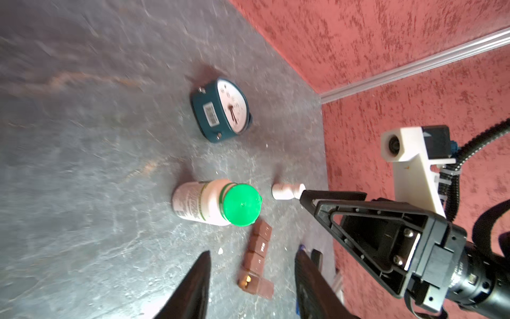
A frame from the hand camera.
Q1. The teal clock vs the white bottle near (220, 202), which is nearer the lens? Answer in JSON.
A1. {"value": "white bottle"}

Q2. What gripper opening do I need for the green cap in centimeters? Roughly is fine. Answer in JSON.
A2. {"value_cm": 4}

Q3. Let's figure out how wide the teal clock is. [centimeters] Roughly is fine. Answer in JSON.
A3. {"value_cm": 9}

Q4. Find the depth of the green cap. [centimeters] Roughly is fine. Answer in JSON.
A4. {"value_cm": 18}

